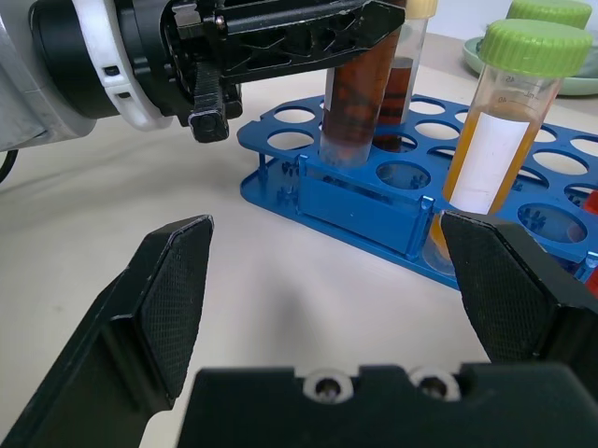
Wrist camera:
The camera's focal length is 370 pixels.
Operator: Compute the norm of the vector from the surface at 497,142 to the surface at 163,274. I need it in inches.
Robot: 5.4
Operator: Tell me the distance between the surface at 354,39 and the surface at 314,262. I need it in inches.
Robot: 4.4
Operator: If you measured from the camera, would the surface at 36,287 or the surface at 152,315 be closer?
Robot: surface at 152,315
